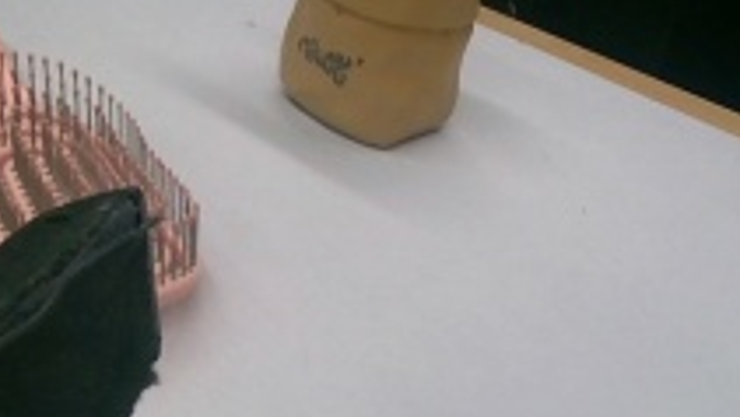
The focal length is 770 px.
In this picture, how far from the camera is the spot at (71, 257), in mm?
71 millimeters.
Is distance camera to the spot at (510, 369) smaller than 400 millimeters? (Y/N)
Y.
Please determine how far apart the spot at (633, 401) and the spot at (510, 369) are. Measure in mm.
39 millimeters.
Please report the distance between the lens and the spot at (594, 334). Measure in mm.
255 millimeters.
